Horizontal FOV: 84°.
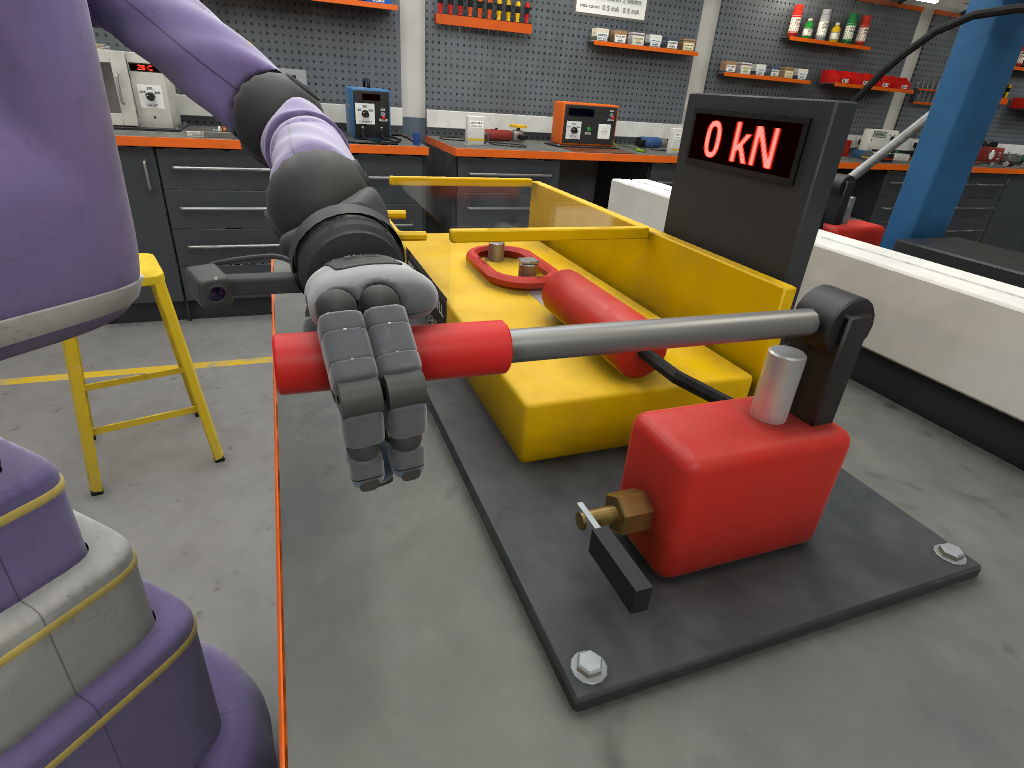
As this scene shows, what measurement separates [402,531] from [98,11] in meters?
0.61

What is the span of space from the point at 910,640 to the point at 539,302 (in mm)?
479

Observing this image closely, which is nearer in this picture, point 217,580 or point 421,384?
point 421,384

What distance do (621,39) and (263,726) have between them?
4.04 m

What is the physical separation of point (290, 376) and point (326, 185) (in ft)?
0.53

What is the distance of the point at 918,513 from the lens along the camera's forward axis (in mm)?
493

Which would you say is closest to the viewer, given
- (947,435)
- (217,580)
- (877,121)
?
(947,435)

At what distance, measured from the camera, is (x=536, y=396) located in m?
0.48

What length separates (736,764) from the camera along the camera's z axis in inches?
11.61

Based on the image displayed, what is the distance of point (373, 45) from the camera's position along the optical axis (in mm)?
3270

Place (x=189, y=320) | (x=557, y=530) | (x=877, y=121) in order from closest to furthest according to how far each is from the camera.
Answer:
1. (x=557, y=530)
2. (x=189, y=320)
3. (x=877, y=121)

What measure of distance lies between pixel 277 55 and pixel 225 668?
3211 millimetres

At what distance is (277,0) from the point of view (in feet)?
9.92

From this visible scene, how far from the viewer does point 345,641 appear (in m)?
0.34

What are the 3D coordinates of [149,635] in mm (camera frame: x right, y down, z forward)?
(-519, 360, 814)

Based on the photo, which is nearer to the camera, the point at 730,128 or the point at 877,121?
the point at 730,128

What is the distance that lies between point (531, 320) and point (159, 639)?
702mm

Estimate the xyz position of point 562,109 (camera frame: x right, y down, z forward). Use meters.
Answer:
(0.304, -1.650, 3.417)

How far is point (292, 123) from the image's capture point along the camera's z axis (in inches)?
19.87

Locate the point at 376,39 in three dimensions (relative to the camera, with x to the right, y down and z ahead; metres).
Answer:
(-0.778, -1.977, 3.262)

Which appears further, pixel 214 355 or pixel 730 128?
pixel 214 355

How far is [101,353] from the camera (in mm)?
2600

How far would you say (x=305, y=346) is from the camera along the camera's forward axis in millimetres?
249
